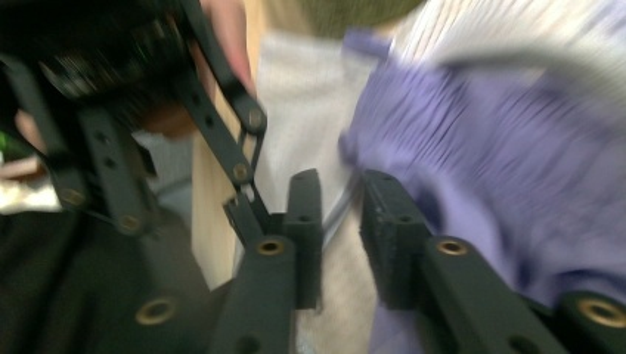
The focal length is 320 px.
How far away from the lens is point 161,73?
122 millimetres

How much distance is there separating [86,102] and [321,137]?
12.9 cm

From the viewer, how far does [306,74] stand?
25.3 centimetres

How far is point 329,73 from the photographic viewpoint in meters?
0.245

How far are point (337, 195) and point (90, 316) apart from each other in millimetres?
176

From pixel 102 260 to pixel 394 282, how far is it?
0.234 meters

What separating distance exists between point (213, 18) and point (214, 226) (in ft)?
0.384

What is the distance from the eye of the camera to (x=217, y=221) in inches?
7.88

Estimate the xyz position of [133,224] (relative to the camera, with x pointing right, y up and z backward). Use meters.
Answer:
(-0.064, -0.017, -0.114)

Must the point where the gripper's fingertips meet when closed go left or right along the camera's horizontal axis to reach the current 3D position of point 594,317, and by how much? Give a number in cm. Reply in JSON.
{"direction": "right", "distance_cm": 3.7}

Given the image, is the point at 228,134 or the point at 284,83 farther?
the point at 284,83

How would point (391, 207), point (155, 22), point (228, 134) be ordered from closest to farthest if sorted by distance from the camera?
1. point (391, 207)
2. point (155, 22)
3. point (228, 134)

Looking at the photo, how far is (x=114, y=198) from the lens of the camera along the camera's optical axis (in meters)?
0.115

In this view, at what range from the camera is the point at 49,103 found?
4.43 inches

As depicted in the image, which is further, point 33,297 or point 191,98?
point 33,297

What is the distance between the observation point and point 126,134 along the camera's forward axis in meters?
0.124

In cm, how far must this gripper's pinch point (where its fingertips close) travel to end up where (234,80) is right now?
6.4

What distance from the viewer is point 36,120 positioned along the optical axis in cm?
11.0

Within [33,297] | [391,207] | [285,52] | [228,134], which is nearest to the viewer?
[391,207]

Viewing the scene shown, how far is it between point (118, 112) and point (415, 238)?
0.378 ft

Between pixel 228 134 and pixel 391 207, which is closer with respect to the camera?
pixel 391 207

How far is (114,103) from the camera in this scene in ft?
0.396

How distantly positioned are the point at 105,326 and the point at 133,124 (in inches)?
5.73

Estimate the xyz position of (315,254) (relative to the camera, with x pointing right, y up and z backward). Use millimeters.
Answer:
(1, -18, -74)

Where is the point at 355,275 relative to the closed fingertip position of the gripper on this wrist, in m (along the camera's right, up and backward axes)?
(0.012, -0.042, -0.044)

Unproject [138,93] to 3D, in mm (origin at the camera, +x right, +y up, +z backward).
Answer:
(-67, 32, -123)

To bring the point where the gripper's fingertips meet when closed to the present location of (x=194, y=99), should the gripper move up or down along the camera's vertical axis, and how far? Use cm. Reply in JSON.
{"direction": "up", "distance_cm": 3.7}
